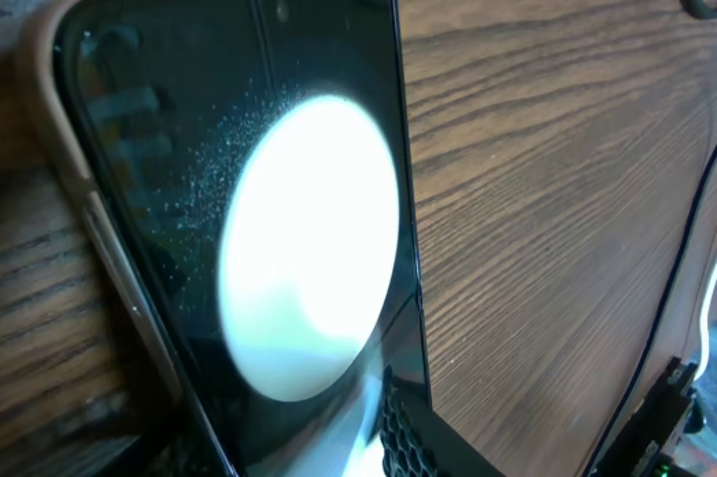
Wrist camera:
How much up-down offset separates the phone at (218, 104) from the TCP's approach line in the tool frame?

up: 6.1 centimeters

Horizontally speaking, is the phone right of the tool tip? (yes/no)

no

